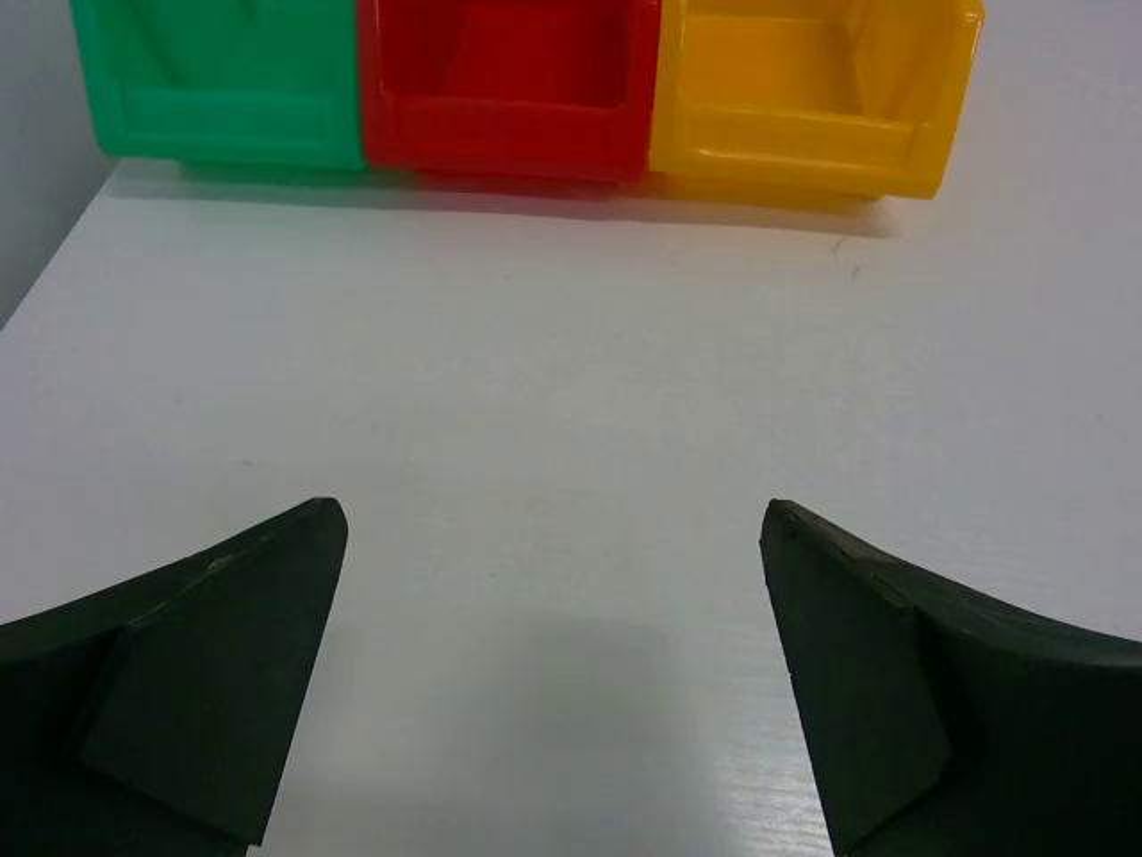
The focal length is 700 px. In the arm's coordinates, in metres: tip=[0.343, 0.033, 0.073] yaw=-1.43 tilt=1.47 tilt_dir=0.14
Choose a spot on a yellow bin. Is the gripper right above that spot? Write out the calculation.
Yellow bin: pixel (834, 97)
Spot straight below the gripper: (564, 634)
Gap right in the image ≈ 0.141 m
Gap up in the image ≈ 0.281 m
Image right, in the arm's axes = (cos(yaw), sin(yaw)) = (cos(-1.43), sin(-1.43)) = (0.140, -0.990)
Image up, in the arm's axes = (-sin(yaw), cos(yaw)) = (0.990, 0.140)
Move = gap right * image right + gap up * image up = 0.141 * (0.140, -0.990) + 0.281 * (0.990, 0.140) = (0.298, -0.100) m
New position = tip + move = (0.343, 0.033) + (0.298, -0.100) = (0.641, -0.067) m
Length of the move = sqrt(0.298^2 + (-0.100)^2) = 0.314 m
Lined up (within 0.02 m)? 0.314 >= 0.02, so no
